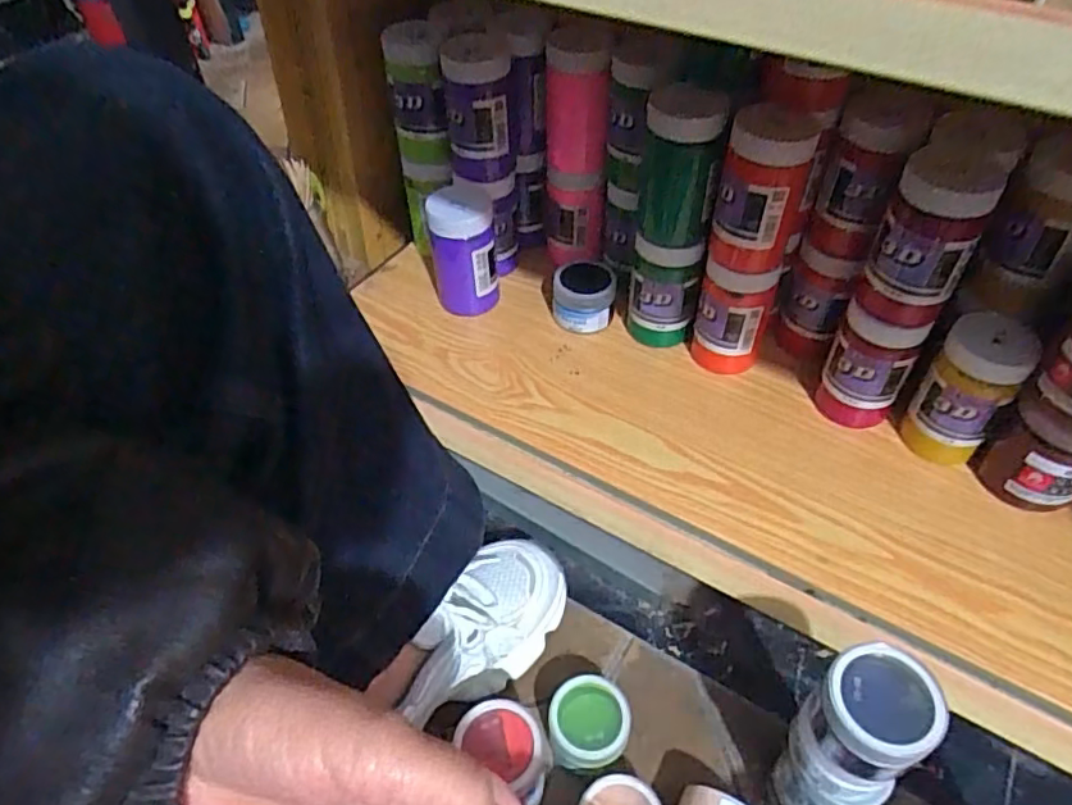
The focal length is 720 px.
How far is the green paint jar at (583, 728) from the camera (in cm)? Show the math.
Endpoints: (589, 673), (589, 771)
Actual span ≈ 7.4 cm
Apparent span = 771 - 673 = 98 px
Distance = focal length * actual span / apparent span = 720 * 7.4 / 98 = 54.4 cm
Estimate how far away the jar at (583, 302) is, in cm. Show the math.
Endpoints: (583, 261), (583, 334)
Actual span ≈ 7.3 cm
Apparent span = 334 - 261 = 73 px
Distance = focal length * actual span / apparent span = 720 * 7.3 / 73 = 72.0 cm
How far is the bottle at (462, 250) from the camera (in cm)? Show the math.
Endpoints: (456, 183), (467, 317)
Actual span ≈ 13.1 cm
Apparent span = sqrt((467 - 456)^2 + (317 - 183)^2) = 134 px
Distance = focal length * actual span / apparent span = 720 * 13.1 / 134 = 70.4 cm
